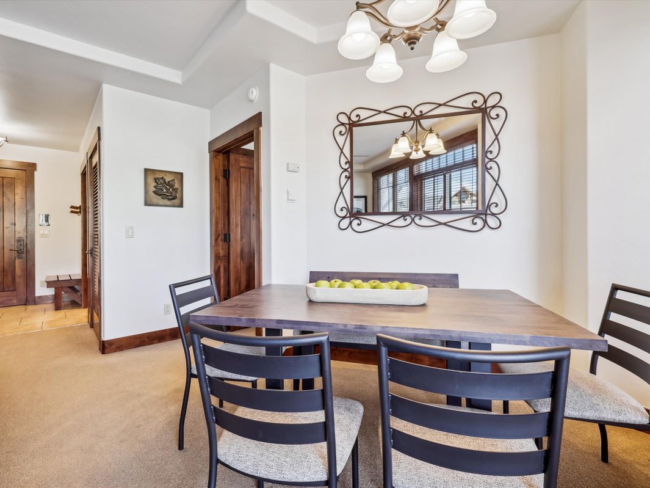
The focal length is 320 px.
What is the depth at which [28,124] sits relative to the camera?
3956 millimetres

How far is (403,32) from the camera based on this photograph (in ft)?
5.16

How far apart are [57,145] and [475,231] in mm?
6067

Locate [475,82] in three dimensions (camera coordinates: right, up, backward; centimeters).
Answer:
(116, 125, -253)

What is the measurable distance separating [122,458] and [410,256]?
228cm

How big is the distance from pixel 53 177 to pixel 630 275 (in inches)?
281

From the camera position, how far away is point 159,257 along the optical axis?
3.27 m

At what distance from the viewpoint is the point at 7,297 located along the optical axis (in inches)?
185

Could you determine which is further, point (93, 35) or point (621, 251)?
point (93, 35)

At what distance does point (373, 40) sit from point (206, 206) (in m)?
2.72

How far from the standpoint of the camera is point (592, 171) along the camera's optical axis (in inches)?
79.5

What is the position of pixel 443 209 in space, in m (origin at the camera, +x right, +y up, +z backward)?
(0.94, 0.28, -2.58)

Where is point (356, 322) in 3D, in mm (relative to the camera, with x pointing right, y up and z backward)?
(113, -283, -1158)

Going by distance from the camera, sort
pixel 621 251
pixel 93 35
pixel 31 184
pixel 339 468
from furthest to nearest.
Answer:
pixel 31 184 → pixel 93 35 → pixel 621 251 → pixel 339 468

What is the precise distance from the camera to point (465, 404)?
198cm

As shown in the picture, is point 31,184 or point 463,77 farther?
point 31,184

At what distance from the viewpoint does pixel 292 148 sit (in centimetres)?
284

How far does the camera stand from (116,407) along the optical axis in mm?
2009

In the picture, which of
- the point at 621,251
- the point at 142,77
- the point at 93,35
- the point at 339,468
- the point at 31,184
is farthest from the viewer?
the point at 31,184

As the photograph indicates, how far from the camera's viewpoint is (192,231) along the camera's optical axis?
11.6 feet

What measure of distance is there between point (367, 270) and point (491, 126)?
148 cm

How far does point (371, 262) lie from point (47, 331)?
3.78 meters

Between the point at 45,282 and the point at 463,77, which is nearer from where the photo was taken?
the point at 463,77
